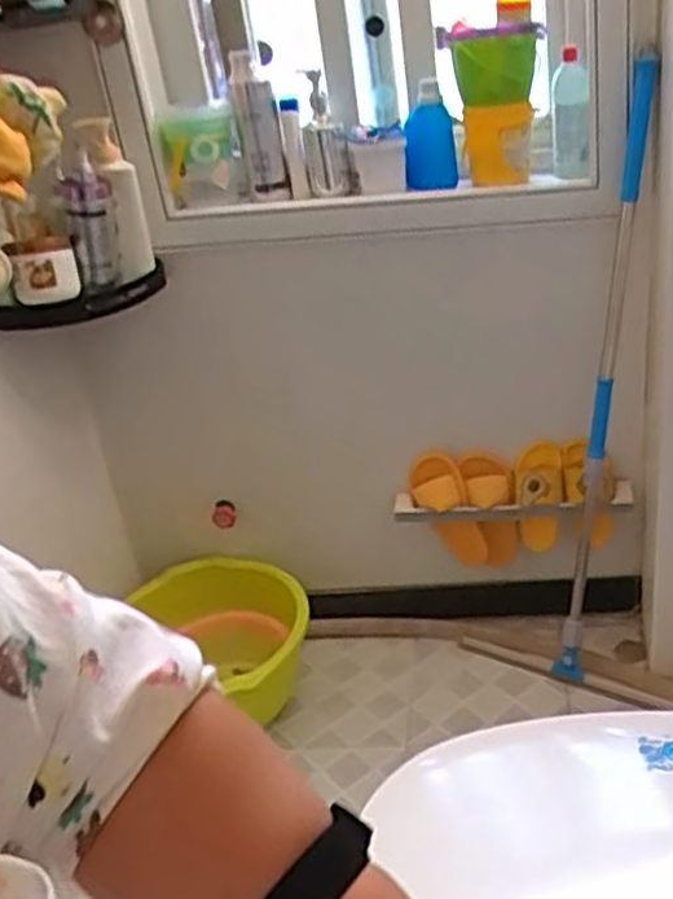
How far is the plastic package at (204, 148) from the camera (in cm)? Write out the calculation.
Opposite edges: (191, 106), (207, 204)
Actual size ≈ 16.9 cm
Apparent size = √((207 - 191)² + (204 - 106)²) = 99 px
Focal length ≈ 870 px
Depth = focal length · actual size / apparent size = 870 · 16.9 / 99 = 148.5 cm
